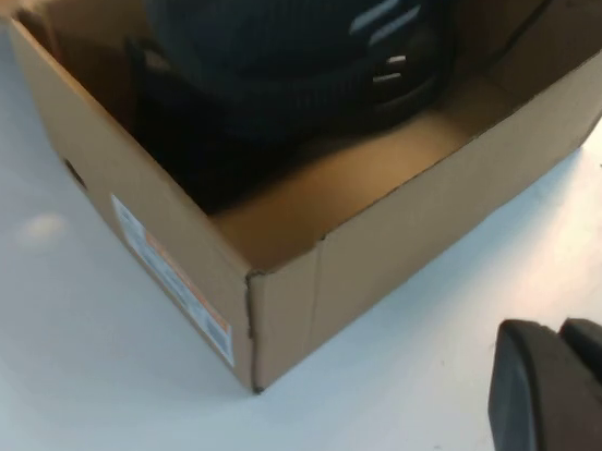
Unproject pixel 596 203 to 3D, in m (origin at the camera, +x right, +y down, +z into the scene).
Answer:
(0.205, -0.015, 0.464)

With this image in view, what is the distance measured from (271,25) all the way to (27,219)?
231mm

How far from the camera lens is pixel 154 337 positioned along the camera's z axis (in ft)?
1.28

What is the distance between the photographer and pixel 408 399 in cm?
37.3

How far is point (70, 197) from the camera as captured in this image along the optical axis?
0.45 meters

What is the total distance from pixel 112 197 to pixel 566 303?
0.924ft

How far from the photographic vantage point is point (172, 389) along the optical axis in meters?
0.37

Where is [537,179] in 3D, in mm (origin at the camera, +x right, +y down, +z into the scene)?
(167, -33, 471)

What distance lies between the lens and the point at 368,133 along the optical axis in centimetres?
49.2

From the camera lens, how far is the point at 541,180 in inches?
18.70

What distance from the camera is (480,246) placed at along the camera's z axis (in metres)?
0.44

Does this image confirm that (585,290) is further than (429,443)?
Yes

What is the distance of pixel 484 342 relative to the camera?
0.40 metres

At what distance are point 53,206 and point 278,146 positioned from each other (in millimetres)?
155

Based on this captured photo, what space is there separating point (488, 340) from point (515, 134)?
12.4cm

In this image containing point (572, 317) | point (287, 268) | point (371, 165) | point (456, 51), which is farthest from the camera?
point (456, 51)

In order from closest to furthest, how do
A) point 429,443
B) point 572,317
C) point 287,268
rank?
point 287,268, point 429,443, point 572,317

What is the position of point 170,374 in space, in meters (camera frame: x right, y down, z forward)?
(-0.074, 0.085, 0.377)

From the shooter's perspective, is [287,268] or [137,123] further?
[137,123]

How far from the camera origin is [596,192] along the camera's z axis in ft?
1.54

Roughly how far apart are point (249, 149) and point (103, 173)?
0.10 m

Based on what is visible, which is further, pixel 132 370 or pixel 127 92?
pixel 127 92

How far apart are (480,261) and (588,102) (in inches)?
4.69
